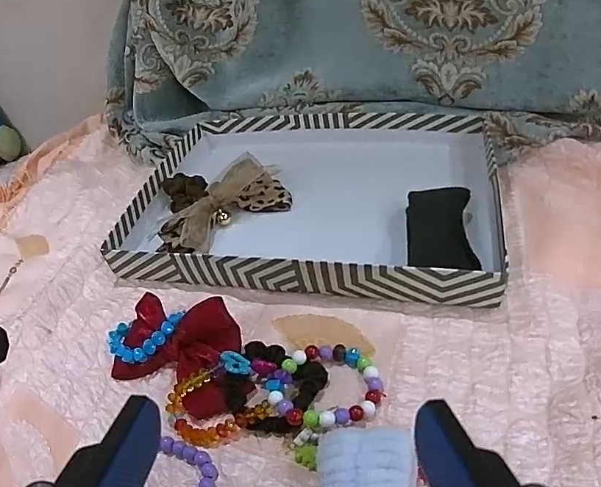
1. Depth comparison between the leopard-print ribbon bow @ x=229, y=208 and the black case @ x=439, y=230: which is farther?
The leopard-print ribbon bow.
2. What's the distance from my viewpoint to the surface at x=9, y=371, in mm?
About 306mm.
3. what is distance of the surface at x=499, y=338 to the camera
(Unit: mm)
About 275mm.
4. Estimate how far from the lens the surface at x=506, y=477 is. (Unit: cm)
About 7.5cm.
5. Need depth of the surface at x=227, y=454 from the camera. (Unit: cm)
About 24.0cm.
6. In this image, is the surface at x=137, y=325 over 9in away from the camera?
Yep.
